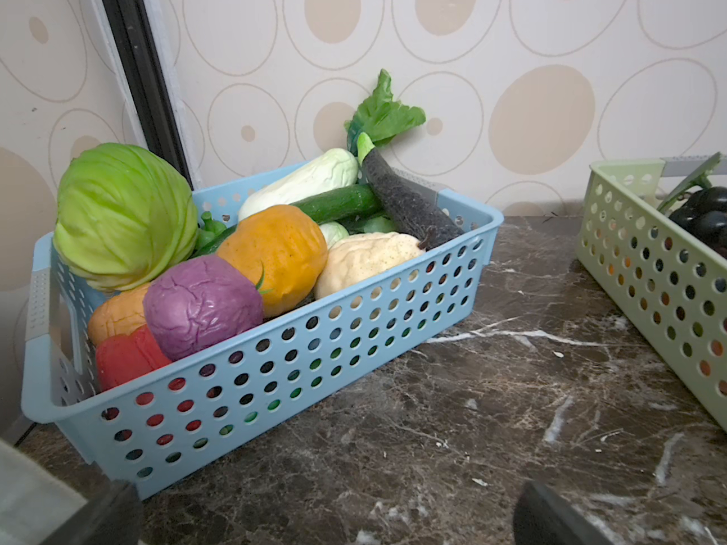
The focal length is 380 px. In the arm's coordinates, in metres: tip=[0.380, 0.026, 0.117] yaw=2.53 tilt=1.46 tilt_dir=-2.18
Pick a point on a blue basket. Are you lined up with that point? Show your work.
Blue basket: at (317, 346)
Spot straight below the gripper: below the image
Gap right in the image ≈ -0.006 m
Gap up in the image ≈ 0.117 m
Image right, in the arm's axes = (cos(yaw), sin(yaw)) = (cos(2.53), sin(2.53)) = (-0.819, 0.574)
Image up, in the arm's axes = (-sin(yaw), cos(yaw)) = (-0.574, -0.819)
Move = gap right * image right + gap up * image up = -0.006 * (-0.819, 0.574) + 0.117 * (-0.574, -0.819) = (-0.062, -0.099) m
Goal = tip + move = (0.380, 0.026) + (-0.062, -0.099) = (0.318, -0.073) m
Distance to move = sqrt((-0.062)^2 + (-0.099)^2) = 0.117 m
Lined up (within 0.02 m)? 0.117 >= 0.02, so no
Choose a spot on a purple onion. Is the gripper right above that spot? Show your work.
Purple onion: at (201, 305)
Spot straight below the gripper: below the image
Gap right in the image ≈ -0.057 m
Gap up in the image ≈ 0.092 m
Image right, in the arm's axes = (cos(yaw), sin(yaw)) = (cos(2.53), sin(2.53)) = (-0.819, 0.574)
Image up, in the arm's axes = (-sin(yaw), cos(yaw)) = (-0.574, -0.819)
Move = gap right * image right + gap up * image up = -0.057 * (-0.819, 0.574) + 0.092 * (-0.574, -0.819) = (-0.006, -0.108) m
Goal = tip + move = (0.380, 0.026) + (-0.006, -0.108) = (0.374, -0.082) m
Distance to move = sqrt((-0.006)^2 + (-0.108)^2) = 0.108 m
Lined up (within 0.02 m)? 0.108 >= 0.02, so no
